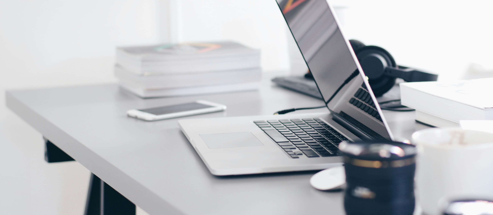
the laptop keyboard at pixel (303, 137) compared to the white smartphone, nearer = laptop keyboard
true length of the headphone ear cup at pixel (376, 71) (cm) = 8
3D distance between the black headphone at pixel (384, 68) and the white smartphone at pixel (176, 111) (cm) = 34
true length of the white smartphone (cm) = 15
